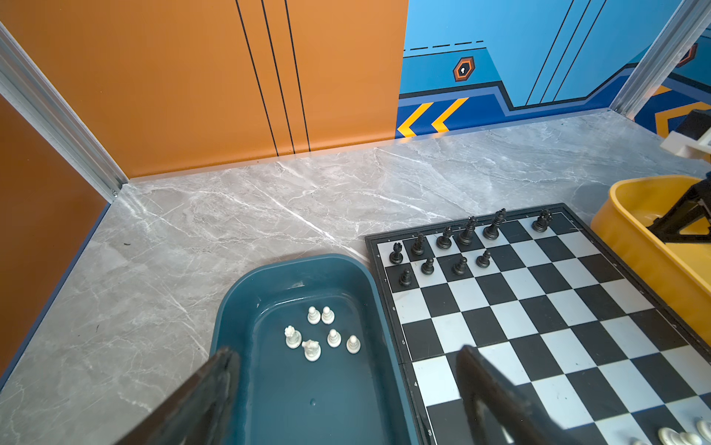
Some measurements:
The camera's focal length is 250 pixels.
What's the camera depth reading for the dark teal tray at pixel (237,293)? Report lengths in cm. Tell me briefly. Answer: 27.2 cm, roughly.
What's the camera depth reading for pixel (331,273)? Report lengths in cm. Tell me briefly. Answer: 30.0 cm, roughly.
What's the camera depth reading for pixel (373,325)? Report lengths in cm. Tell me briefly. Answer: 26.4 cm, roughly.
What's the camera depth reading for pixel (568,270)? Report lengths in cm. Tell me briefly. Answer: 31.3 cm, roughly.
